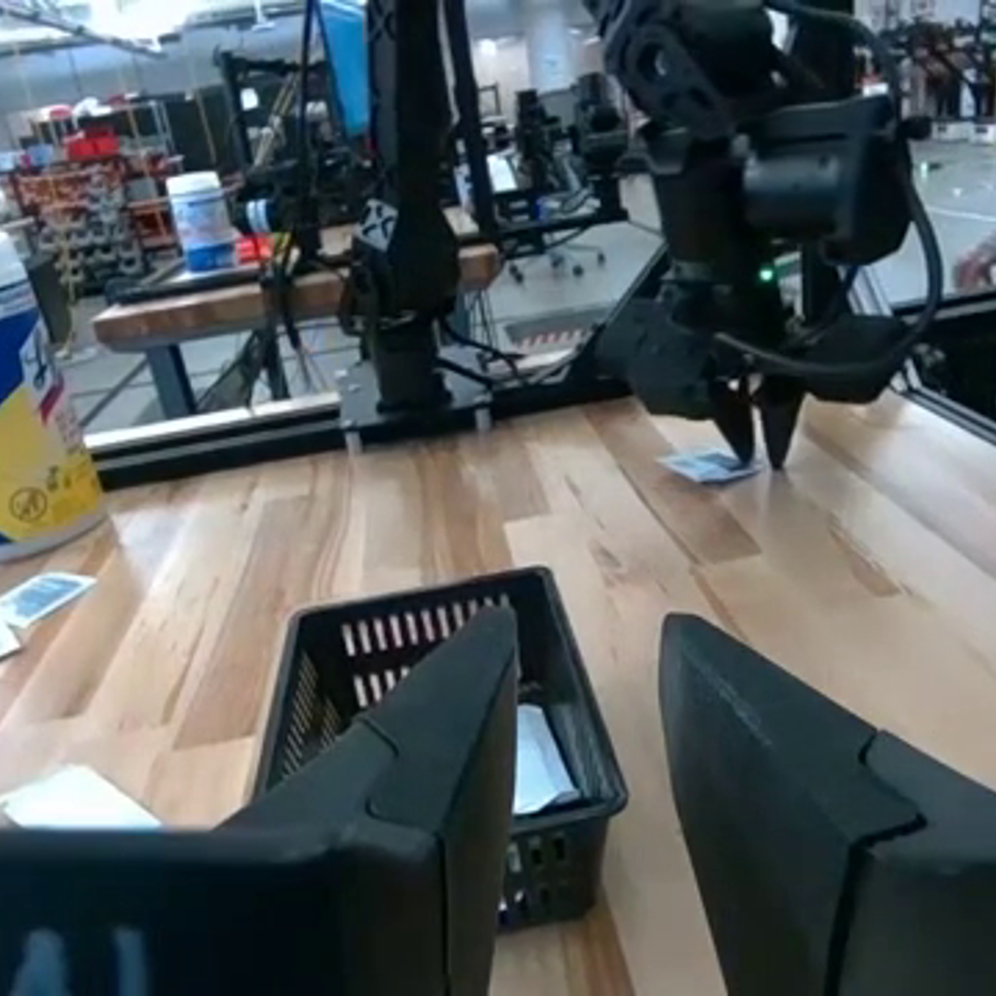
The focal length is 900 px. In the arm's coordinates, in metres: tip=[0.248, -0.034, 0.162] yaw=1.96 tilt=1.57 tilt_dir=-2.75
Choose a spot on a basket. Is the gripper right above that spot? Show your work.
Basket: pixel (355, 646)
Where the gripper would land: below the picture
Gap right in the picture ≈ -0.103 m
Gap up in the picture ≈ 0.245 m
Picture right, in the arm's axes = (cos(yaw), sin(yaw)) = (cos(1.96), sin(1.96)) = (-0.379, 0.925)
Picture up, in the arm's axes = (-sin(yaw), cos(yaw)) = (-0.925, -0.379)
Move = gap right · picture right + gap up · picture up = -0.103 · (-0.379, 0.925) + 0.245 · (-0.925, -0.379) = (-0.188, -0.188) m
Goal = tip + move = (0.248, -0.034) + (-0.188, -0.188) = (0.060, -0.222) m
Distance to move = √((-0.188)² + (-0.188)²) = 0.266 m
Lined up (within 0.02 m)? 0.266 ≥ 0.02, so no
